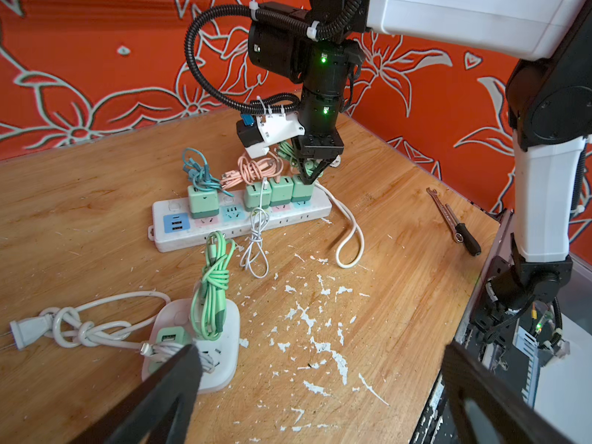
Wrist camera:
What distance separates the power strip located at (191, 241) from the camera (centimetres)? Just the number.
41.4

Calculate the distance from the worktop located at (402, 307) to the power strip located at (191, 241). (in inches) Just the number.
14.3

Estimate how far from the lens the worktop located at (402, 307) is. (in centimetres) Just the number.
41.3

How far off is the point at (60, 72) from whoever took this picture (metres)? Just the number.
0.467

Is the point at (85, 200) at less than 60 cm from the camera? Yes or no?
Yes

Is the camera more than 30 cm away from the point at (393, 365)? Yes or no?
Yes

